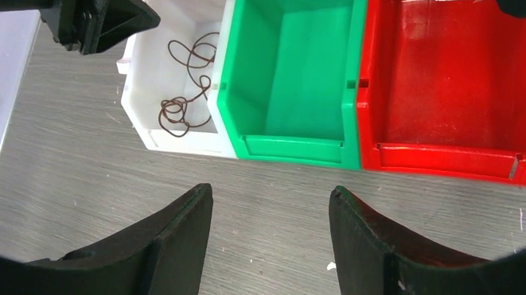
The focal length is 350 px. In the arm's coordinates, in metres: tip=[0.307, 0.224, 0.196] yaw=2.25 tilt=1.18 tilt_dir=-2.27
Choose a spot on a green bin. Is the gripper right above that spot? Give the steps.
Green bin: at (287, 95)
Where the gripper would land: (357, 219)
Offset right in the image ≈ -0.063 m
Offset up in the image ≈ 0.128 m
Image right, in the arm's axes = (cos(yaw), sin(yaw)) = (cos(2.25), sin(2.25)) = (-0.628, 0.778)
Image up, in the arm's axes = (-sin(yaw), cos(yaw)) = (-0.778, -0.628)
Move = offset right · image right + offset up · image up = -0.063 · (-0.628, 0.778) + 0.128 · (-0.778, -0.628) = (-0.060, -0.129) m
Target = tip + move = (0.307, 0.224) + (-0.060, -0.129) = (0.247, 0.095) m
Distance to move = √((-0.060)² + (-0.129)²) = 0.142 m
Lined up (within 0.02 m)? 0.142 ≥ 0.02, so no
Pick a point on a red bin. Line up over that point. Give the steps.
Red bin: at (463, 98)
Where the gripper would land: (357, 219)
Offset right in the image ≈ 0.096 m
Offset up in the image ≈ 0.095 m
Image right, in the arm's axes = (cos(yaw), sin(yaw)) = (cos(2.25), sin(2.25)) = (-0.628, 0.778)
Image up, in the arm's axes = (-sin(yaw), cos(yaw)) = (-0.778, -0.628)
Move = offset right · image right + offset up · image up = 0.096 · (-0.628, 0.778) + 0.095 · (-0.778, -0.628) = (-0.134, 0.015) m
Target = tip + move = (0.307, 0.224) + (-0.134, 0.015) = (0.173, 0.239) m
Distance to move = √((-0.134)² + 0.015²) = 0.135 m
Lined up before moving (within 0.02 m)? 0.135 ≥ 0.02, so no
